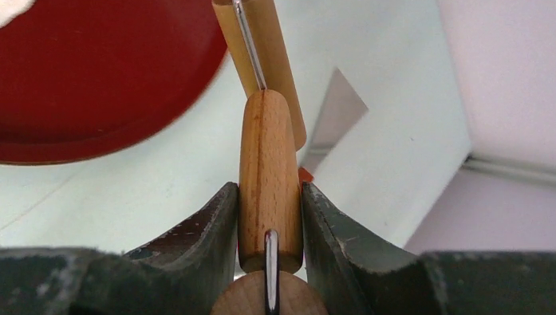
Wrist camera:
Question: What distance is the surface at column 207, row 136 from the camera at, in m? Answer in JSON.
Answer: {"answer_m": 0.328}

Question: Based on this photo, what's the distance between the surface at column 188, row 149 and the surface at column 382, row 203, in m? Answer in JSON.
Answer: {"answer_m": 0.322}

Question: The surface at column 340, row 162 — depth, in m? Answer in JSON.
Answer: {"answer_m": 0.446}

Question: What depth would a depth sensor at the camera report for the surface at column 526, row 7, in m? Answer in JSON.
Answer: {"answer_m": 0.442}

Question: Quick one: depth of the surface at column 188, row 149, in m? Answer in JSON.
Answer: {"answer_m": 0.319}

